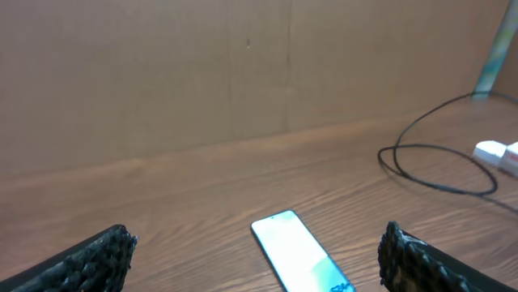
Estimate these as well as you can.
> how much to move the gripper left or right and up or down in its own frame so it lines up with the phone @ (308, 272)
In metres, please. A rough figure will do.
Right: 0.06 metres, down: 0.21 metres.
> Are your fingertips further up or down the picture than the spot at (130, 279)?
Up.
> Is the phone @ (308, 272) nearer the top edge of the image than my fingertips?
No.
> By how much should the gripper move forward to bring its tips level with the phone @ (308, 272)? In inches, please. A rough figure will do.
6 inches.
